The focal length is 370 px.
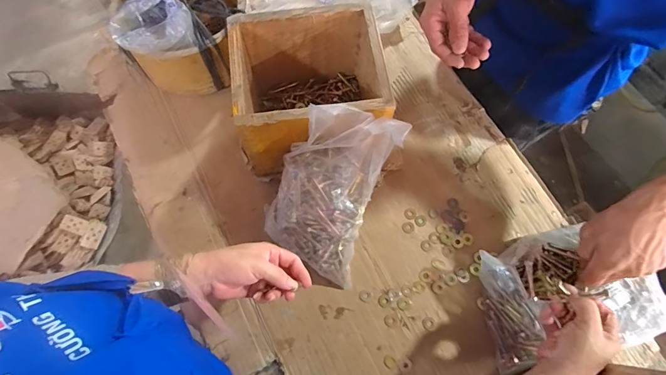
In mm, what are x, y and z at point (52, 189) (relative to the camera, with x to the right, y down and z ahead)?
(-997, 6, 1302)

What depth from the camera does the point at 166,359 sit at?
253mm

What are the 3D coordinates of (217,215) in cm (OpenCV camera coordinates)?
(-19.2, 4.6, 61.0)

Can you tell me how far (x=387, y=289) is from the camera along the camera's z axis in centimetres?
57.0

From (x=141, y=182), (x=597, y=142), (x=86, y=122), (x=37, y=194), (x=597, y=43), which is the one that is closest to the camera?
(x=597, y=43)

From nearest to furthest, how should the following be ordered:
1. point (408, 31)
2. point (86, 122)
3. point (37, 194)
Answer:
point (408, 31), point (37, 194), point (86, 122)

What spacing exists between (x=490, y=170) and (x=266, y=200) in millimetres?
390

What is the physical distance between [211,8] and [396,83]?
0.356 metres

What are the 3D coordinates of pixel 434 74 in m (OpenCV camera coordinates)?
(0.196, -0.220, 0.711)

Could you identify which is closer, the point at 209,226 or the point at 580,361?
the point at 580,361

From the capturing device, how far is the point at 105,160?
56.60 inches

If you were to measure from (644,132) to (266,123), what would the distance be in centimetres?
187.1

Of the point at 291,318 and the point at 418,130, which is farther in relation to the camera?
the point at 418,130

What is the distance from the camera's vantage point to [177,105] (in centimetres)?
68.2

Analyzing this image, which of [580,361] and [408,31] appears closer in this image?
[580,361]

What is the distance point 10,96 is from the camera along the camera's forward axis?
4.696ft

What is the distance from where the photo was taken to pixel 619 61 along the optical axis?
521 millimetres

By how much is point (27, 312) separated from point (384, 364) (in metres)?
0.437

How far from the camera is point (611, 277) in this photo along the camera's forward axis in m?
0.480

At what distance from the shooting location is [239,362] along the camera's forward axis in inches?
20.99

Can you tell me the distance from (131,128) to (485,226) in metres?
0.646

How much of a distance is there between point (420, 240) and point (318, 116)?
274 mm

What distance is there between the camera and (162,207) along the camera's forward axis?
0.614 metres
